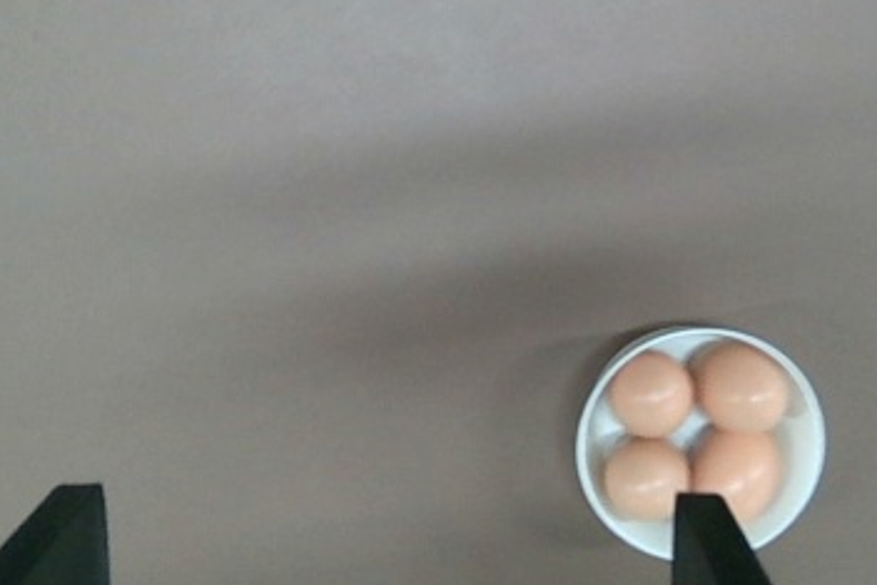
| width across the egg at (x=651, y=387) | 1.6 in |
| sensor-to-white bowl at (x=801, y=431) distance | 18.8 in |
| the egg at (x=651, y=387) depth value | 18.2 in |
